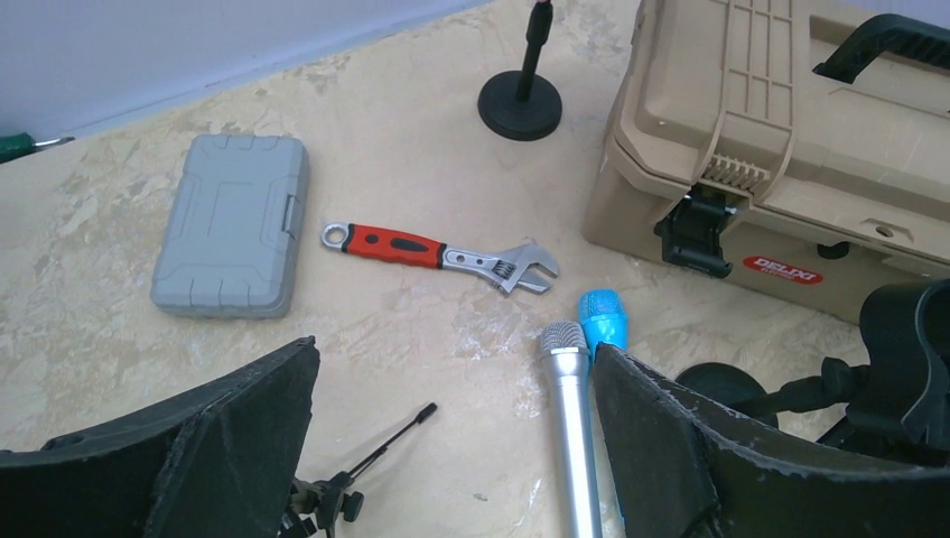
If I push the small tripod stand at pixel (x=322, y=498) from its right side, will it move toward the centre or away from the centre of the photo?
away from the centre
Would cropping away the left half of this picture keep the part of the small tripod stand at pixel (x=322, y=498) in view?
no
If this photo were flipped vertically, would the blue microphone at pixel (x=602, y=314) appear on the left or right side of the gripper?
right
